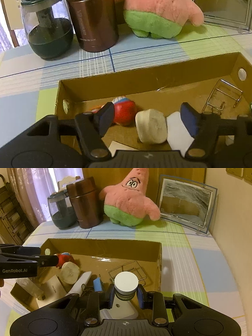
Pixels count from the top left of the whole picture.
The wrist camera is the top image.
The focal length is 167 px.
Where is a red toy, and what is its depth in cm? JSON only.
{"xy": [125, 111], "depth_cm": 22.7}
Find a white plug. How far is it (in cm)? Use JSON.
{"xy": [151, 126], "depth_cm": 21.1}
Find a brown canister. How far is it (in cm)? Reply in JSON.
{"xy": [91, 10], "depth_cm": 32.5}
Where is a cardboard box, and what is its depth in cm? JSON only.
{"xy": [153, 75], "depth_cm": 27.6}
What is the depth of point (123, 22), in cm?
44.4
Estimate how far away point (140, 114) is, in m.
0.221
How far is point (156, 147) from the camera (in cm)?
22.4
